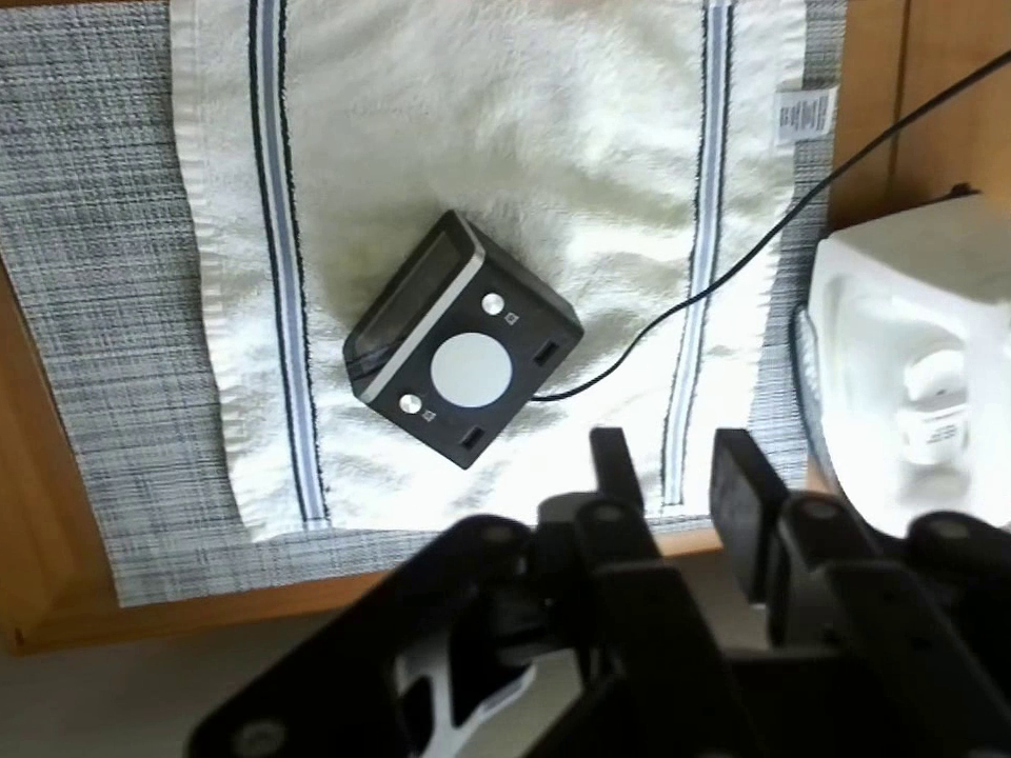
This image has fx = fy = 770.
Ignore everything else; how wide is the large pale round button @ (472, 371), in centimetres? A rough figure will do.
4 cm

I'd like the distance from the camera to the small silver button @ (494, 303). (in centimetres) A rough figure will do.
37 cm

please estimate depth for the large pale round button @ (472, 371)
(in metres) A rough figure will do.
0.39 m

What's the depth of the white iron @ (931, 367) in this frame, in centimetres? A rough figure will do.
42 cm

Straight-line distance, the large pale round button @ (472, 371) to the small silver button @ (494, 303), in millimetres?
37 mm

